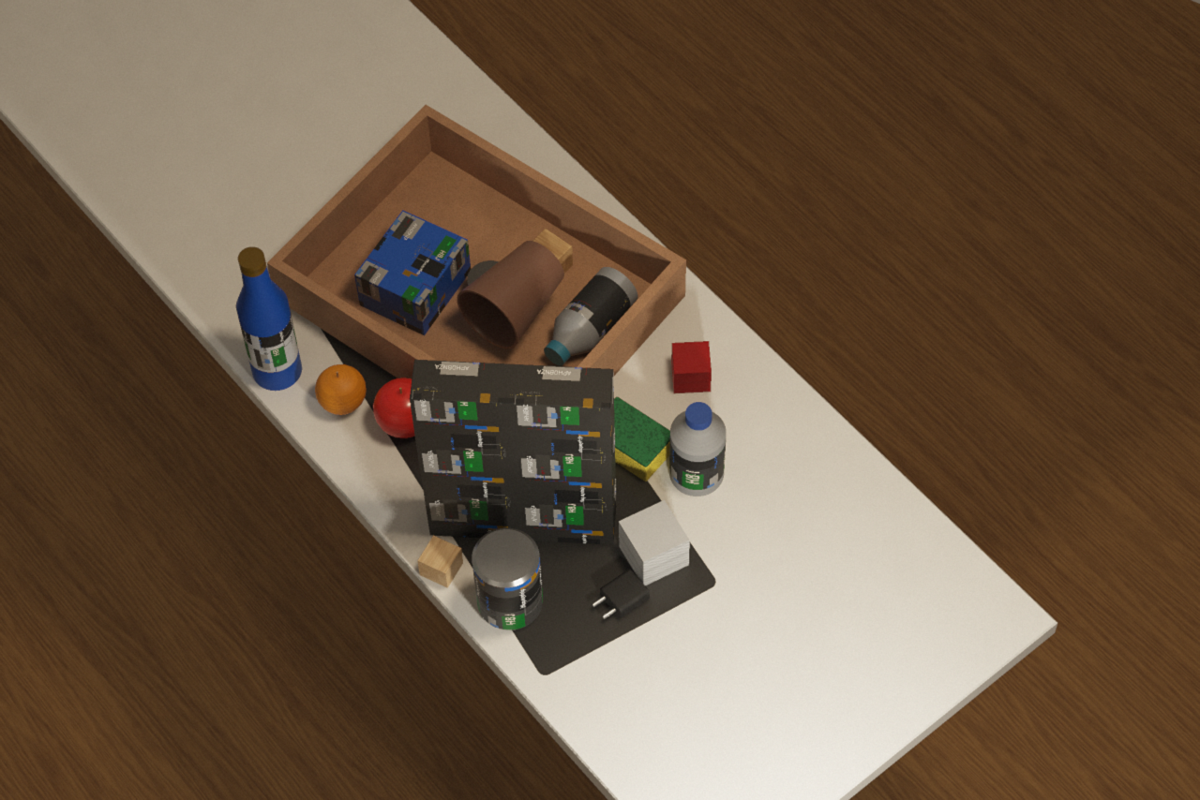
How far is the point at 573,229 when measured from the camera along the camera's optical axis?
3.035 metres

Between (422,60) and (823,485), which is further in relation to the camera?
(422,60)

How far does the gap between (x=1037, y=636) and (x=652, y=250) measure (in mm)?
644

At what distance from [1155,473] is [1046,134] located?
674mm

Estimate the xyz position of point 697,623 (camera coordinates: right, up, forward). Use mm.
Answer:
(109, -250, 2768)

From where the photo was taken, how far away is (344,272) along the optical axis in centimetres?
302.7

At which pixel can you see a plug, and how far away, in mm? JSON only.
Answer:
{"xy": [623, 594], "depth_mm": 2765}

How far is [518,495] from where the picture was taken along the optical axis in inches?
107.82

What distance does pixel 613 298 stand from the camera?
2936 mm

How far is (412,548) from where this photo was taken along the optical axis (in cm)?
282.5

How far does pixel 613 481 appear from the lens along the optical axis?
2.741 metres

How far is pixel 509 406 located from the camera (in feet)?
8.469

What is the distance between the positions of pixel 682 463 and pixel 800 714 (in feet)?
1.032

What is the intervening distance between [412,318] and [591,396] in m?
0.444

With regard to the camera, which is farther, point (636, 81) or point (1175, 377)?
point (636, 81)

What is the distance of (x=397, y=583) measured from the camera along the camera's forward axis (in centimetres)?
374.0

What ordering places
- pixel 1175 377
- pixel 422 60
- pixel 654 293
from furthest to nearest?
1. pixel 1175 377
2. pixel 422 60
3. pixel 654 293

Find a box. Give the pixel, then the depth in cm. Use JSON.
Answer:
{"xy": [412, 273], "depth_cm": 294.4}

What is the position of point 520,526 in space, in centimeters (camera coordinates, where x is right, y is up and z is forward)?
(-9.0, -14.4, 280.0)
